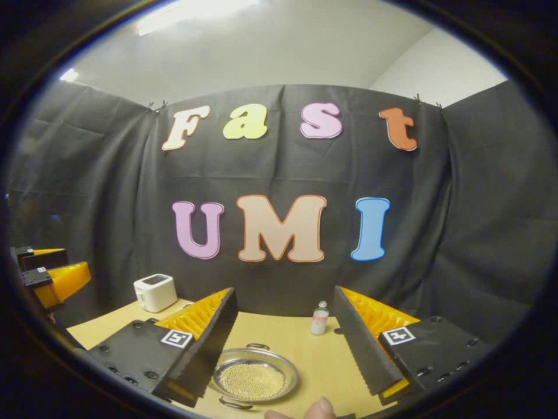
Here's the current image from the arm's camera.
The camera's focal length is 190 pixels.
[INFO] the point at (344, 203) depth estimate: 74.2 cm
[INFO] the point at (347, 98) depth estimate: 75.5 cm
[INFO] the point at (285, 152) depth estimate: 78.2 cm
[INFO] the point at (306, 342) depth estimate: 54.3 cm
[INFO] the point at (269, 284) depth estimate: 77.3 cm
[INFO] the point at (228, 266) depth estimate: 79.5 cm
